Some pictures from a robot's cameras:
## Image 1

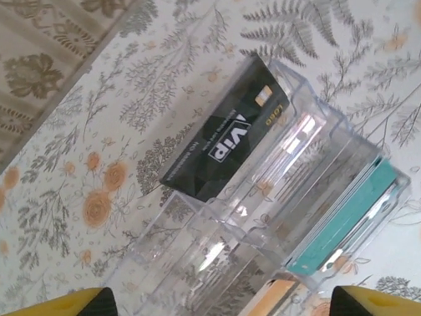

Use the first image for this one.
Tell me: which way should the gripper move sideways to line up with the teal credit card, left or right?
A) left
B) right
B) right
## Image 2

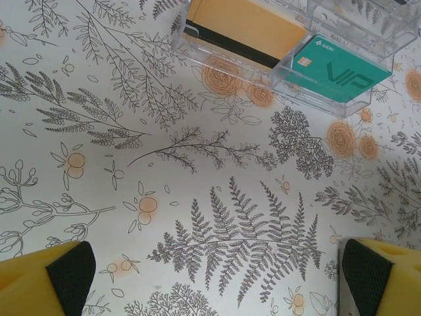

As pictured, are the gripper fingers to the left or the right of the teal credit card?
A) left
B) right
A) left
